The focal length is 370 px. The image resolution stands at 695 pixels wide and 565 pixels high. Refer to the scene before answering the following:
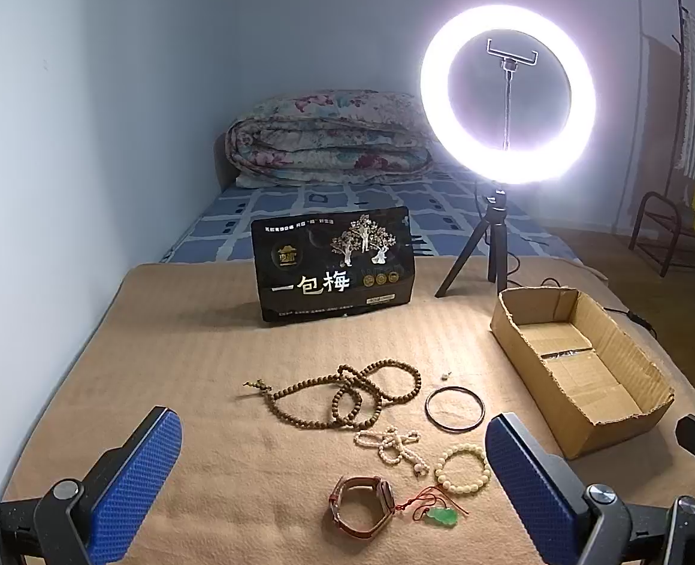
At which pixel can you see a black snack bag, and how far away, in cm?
(335, 266), 54.0 cm

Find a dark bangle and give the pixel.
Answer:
(455, 407)

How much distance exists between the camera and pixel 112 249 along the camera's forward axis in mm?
589

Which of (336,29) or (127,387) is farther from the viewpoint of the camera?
(336,29)

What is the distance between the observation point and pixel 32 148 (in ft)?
1.150

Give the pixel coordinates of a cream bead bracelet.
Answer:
(464, 470)

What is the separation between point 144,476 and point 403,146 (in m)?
1.276

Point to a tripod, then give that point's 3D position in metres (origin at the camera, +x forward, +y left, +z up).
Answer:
(505, 104), at (0.440, -0.222, 0.250)

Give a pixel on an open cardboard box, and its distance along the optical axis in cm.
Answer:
(583, 362), 45.6 cm

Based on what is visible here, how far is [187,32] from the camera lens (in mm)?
819

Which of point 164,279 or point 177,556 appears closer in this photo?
point 177,556

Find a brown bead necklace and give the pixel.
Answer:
(347, 395)

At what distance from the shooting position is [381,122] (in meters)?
1.151

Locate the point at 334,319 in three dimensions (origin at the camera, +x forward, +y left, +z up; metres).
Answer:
(0.560, 0.019, -0.055)

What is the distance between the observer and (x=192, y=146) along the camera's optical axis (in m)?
0.961

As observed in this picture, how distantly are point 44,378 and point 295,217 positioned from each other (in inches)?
17.36

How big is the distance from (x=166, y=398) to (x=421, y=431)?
0.308 meters

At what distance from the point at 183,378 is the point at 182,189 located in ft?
2.143

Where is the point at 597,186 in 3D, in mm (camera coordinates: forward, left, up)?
(1800, -1506, 600)

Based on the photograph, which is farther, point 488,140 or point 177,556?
point 488,140

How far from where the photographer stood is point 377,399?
0.413 metres

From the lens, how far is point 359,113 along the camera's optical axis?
1144 mm

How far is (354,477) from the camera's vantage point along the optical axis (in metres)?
0.308
